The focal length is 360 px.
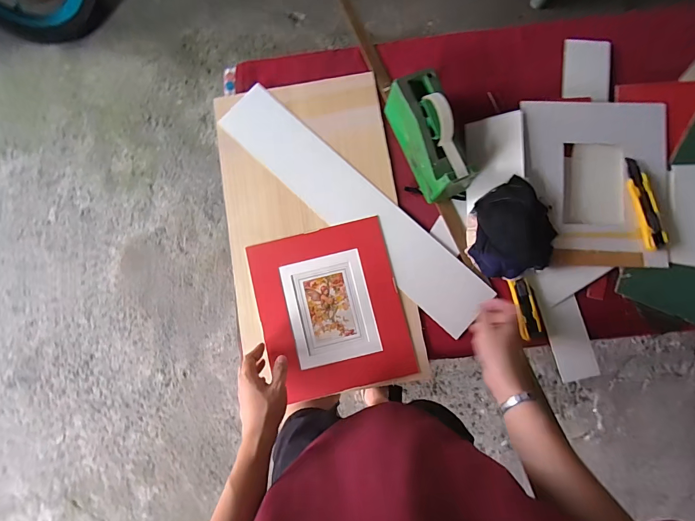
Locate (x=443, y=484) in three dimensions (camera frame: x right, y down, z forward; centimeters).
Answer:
(9.1, 21.2, 34.5)

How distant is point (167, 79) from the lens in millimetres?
1503

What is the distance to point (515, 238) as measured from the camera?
2.012 ft

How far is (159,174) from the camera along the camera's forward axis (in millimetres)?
1479

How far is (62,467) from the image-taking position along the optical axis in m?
1.35

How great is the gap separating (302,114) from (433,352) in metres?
0.50

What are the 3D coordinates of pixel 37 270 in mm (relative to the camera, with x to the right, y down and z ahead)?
(-1220, 41, 1431)

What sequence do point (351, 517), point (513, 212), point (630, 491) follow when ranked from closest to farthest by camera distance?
point (351, 517) < point (513, 212) < point (630, 491)

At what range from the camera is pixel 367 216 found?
0.67 m

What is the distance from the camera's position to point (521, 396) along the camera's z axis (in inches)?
17.40

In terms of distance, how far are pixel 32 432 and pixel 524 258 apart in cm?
175.6

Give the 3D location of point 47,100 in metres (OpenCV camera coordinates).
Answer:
(-1.277, -0.682, 1.547)

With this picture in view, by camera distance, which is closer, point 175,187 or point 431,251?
point 431,251

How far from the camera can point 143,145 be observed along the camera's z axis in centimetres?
149.5

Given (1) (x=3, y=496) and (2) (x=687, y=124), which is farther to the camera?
(1) (x=3, y=496)

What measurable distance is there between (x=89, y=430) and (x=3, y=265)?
735 mm

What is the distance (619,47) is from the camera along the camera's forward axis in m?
0.67

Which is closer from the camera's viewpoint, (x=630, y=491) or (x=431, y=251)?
(x=431, y=251)

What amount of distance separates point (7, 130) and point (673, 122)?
2.21m

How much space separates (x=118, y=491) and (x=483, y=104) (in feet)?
5.57

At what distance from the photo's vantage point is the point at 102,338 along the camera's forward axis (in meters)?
1.40

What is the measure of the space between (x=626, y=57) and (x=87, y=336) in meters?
1.81

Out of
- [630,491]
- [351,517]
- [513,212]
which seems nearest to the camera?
[351,517]
